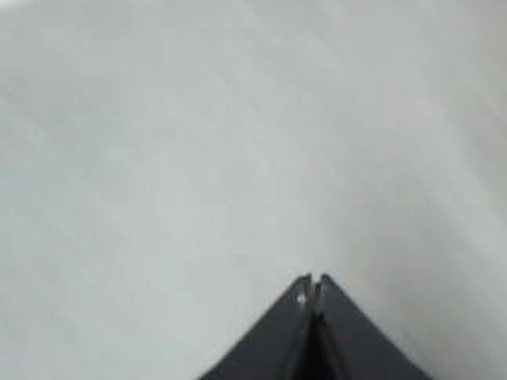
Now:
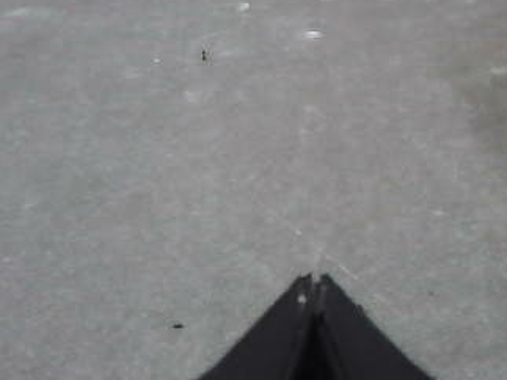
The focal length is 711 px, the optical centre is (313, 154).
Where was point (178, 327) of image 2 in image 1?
hidden
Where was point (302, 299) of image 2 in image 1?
on the gripper
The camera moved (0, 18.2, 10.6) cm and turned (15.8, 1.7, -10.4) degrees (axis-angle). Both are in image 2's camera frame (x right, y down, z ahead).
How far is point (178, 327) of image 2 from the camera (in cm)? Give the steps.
In image 1: hidden, so can't triangulate
Depth by eye ≈ 28.7 cm
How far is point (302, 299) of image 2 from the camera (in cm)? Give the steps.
In image 1: it moves with the camera, so can't triangulate
Depth by eye ≈ 11.8 cm
